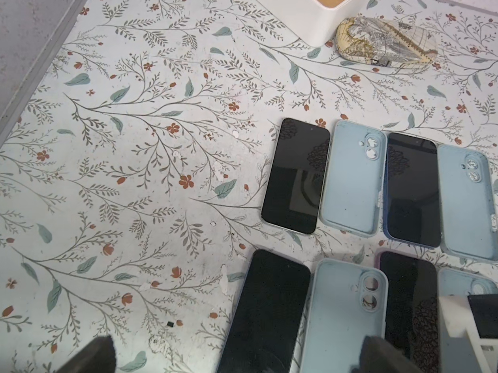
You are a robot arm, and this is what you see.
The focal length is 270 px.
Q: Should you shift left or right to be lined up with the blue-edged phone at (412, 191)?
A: Right
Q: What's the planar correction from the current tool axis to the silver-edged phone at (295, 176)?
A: Right: 7 centimetres and down: 4 centimetres
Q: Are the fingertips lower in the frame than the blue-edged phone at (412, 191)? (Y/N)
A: Y
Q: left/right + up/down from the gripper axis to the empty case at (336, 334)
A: Right: 10 centimetres and down: 17 centimetres
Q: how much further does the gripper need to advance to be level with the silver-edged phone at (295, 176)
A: 25 centimetres
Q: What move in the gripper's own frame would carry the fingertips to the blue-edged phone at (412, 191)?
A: Right: 22 centimetres, down: 6 centimetres and forward: 25 centimetres
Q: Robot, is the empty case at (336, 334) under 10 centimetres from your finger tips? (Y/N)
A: N
